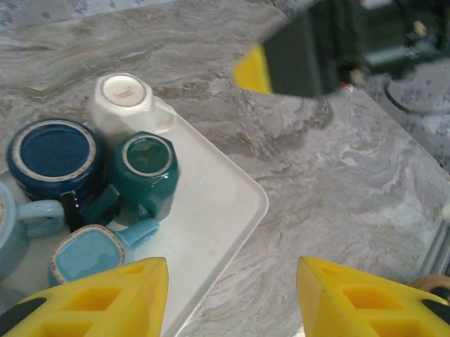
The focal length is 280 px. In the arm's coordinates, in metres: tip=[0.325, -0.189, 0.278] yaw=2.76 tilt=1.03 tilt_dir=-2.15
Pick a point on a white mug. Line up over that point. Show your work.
White mug: pixel (124, 108)
Spot straight below the gripper: (159, 317)
Error right in the picture ≈ -0.072 m
Error up in the picture ≈ 0.185 m
Picture right, in the arm's axes = (cos(yaw), sin(yaw)) = (cos(2.76), sin(2.76)) = (-0.928, 0.372)
Picture up, in the arm's axes = (-sin(yaw), cos(yaw)) = (-0.372, -0.928)
Move = error right × picture right + error up × picture up = -0.072 × (-0.928, 0.372) + 0.185 × (-0.372, -0.928) = (-0.002, -0.198) m
New position = tip + move = (0.325, -0.189) + (-0.002, -0.198) = (0.323, -0.387) m
Length of the move = √((-0.002)² + (-0.198)²) = 0.198 m
Lined up to begin with (within 0.02 m)? 0.198 ≥ 0.02, so no
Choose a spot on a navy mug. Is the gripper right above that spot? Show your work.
Navy mug: pixel (55, 154)
Spot straight below the gripper: (159, 317)
Error right in the picture ≈ -0.128 m
Error up in the picture ≈ 0.133 m
Picture right, in the arm's axes = (cos(yaw), sin(yaw)) = (cos(2.76), sin(2.76)) = (-0.928, 0.372)
Picture up, in the arm's axes = (-sin(yaw), cos(yaw)) = (-0.372, -0.928)
Move = error right × picture right + error up × picture up = -0.128 × (-0.928, 0.372) + 0.133 × (-0.372, -0.928) = (0.069, -0.171) m
New position = tip + move = (0.325, -0.189) + (0.069, -0.171) = (0.394, -0.360) m
Length of the move = √(0.069² + (-0.171)²) = 0.184 m
Lined up (within 0.02 m)? 0.184 ≥ 0.02, so no
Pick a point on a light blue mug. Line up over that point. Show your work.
Light blue mug: pixel (94, 249)
Spot straight below the gripper: (159, 317)
Error right in the picture ≈ -0.067 m
Error up in the picture ≈ 0.042 m
Picture right, in the arm's axes = (cos(yaw), sin(yaw)) = (cos(2.76), sin(2.76)) = (-0.928, 0.372)
Picture up, in the arm's axes = (-sin(yaw), cos(yaw)) = (-0.372, -0.928)
Move = error right × picture right + error up × picture up = -0.067 × (-0.928, 0.372) + 0.042 × (-0.372, -0.928) = (0.047, -0.064) m
New position = tip + move = (0.325, -0.189) + (0.047, -0.064) = (0.372, -0.253) m
Length of the move = √(0.047² + (-0.064)²) = 0.079 m
Lined up to begin with (within 0.02 m)? 0.079 ≥ 0.02, so no
